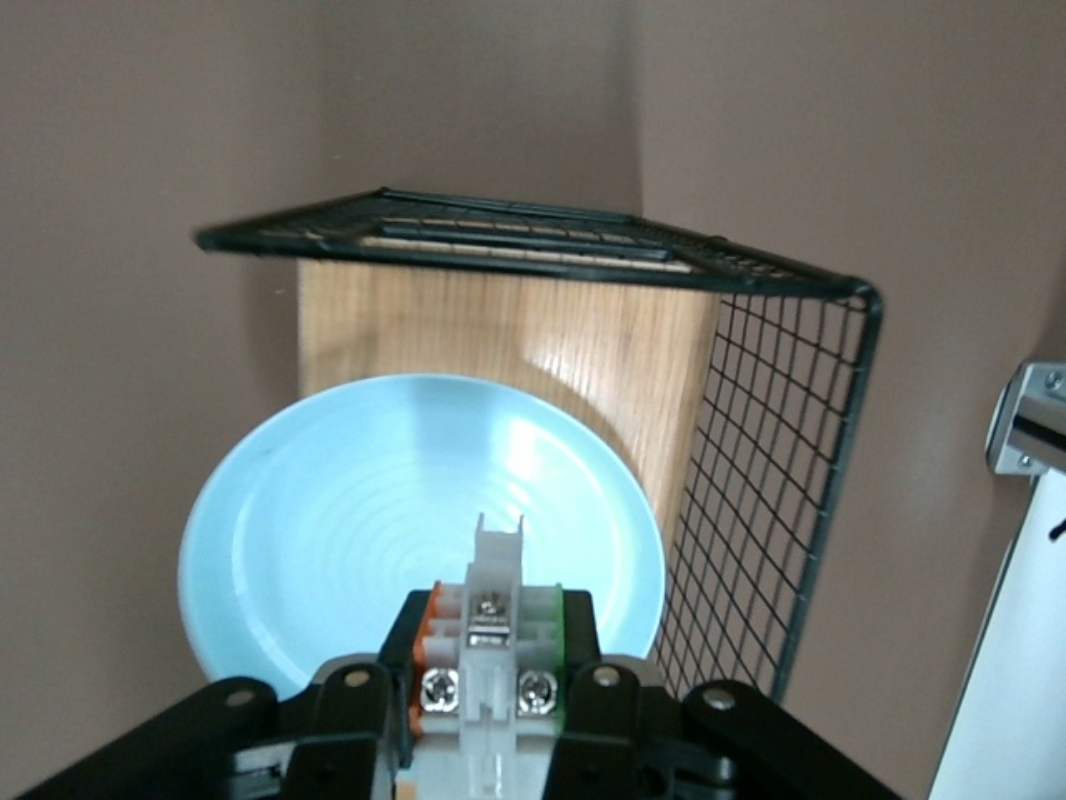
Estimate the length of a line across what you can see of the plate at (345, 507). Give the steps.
Physical span ≈ 17.5 cm
Edge pixels: (181, 554), (644, 501)
Apparent span = √((644 - 181)² + (554 - 501)²) = 466 px
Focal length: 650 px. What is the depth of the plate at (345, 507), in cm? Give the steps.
Depth = focal length · physical span / apparent span = 650 · 17.5 / 466 = 24.4 cm
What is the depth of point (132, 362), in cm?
38.7
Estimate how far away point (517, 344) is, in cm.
24.1
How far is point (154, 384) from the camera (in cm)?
39.2
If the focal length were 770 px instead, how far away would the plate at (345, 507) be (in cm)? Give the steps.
Depth = focal length · physical span / apparent span = 770 · 17.5 / 466 = 28.9 cm
